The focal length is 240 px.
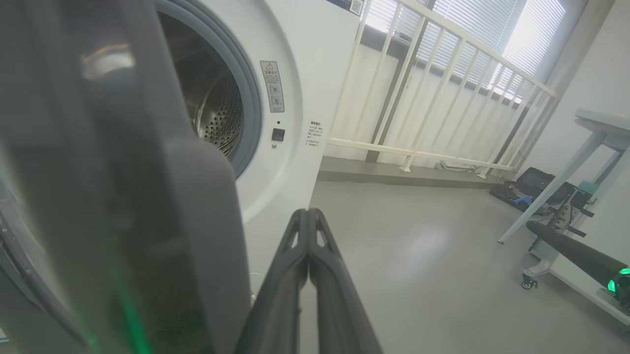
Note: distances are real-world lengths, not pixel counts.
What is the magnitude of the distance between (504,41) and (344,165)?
133.7 cm

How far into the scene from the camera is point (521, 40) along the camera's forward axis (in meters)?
1.563

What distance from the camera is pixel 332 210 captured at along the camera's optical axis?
3.652 feet

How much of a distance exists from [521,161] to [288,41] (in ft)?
8.142

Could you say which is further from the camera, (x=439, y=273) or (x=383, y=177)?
(x=383, y=177)

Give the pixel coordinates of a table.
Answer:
(600,128)

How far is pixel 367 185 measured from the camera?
4.873ft

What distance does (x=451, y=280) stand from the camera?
86.8cm

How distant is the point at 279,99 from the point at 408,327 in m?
0.679

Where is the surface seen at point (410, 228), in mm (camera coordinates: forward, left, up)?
(1130, -450, -272)

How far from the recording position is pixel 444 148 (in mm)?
1654

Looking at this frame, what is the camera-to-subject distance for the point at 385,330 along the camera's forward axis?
0.621 m

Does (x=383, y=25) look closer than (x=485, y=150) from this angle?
Yes

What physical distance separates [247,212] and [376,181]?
46.31 inches

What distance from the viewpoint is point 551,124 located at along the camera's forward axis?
73.38 inches

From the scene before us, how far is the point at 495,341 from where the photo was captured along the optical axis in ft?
2.192

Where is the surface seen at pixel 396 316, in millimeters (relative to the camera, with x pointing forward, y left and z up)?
(675, -232, -413)
